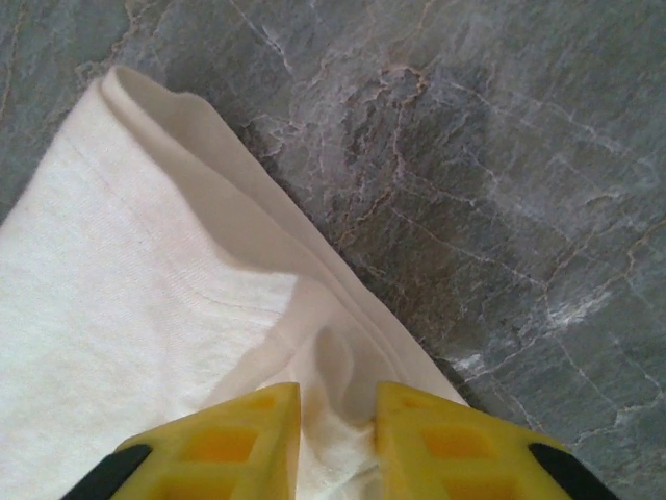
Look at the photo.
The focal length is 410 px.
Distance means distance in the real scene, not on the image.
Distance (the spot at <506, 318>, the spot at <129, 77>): 11.2 cm
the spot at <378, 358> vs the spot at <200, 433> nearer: The spot at <200, 433>
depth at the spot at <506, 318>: 10.5 cm
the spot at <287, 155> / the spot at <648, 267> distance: 9.1 cm
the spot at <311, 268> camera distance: 10.2 cm
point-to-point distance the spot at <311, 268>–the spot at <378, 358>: 2.8 cm
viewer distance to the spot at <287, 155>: 10.4 cm
